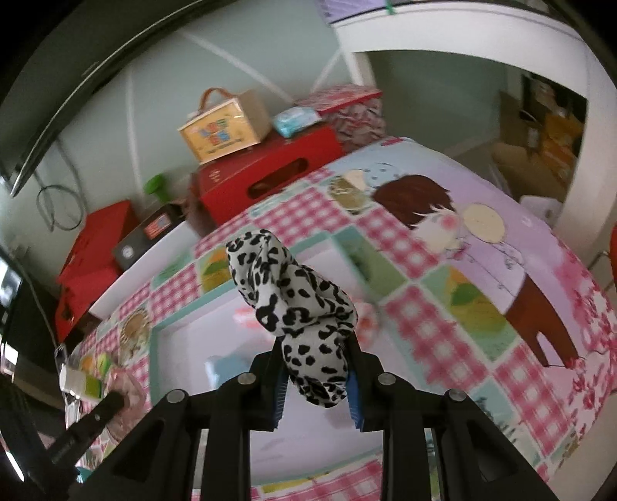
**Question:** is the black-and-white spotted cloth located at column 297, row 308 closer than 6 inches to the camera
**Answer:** yes

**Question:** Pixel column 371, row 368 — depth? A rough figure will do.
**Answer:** Estimated at 9 centimetres.

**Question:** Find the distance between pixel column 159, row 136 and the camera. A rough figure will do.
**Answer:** Pixel column 159, row 136 sits about 50 centimetres away.

